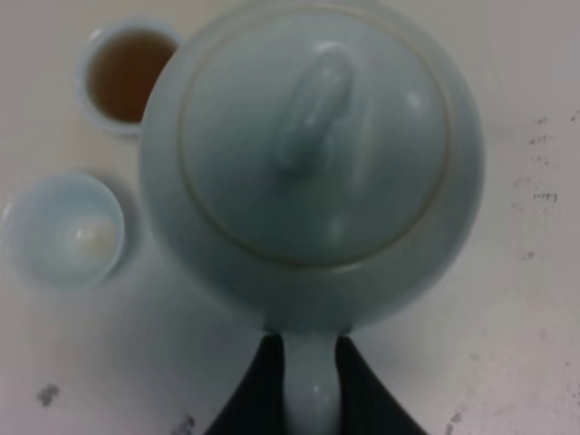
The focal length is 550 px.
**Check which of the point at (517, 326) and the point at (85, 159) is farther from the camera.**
The point at (85, 159) lies farther out.

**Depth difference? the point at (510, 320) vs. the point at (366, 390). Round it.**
I'd say 0.16 m.

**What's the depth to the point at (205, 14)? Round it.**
About 0.30 m.

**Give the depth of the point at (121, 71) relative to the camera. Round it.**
It's roughly 0.26 m from the lens.

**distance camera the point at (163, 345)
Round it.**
Depth: 0.27 m.

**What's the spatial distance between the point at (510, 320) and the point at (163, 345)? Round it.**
Best guess: 0.17 m.

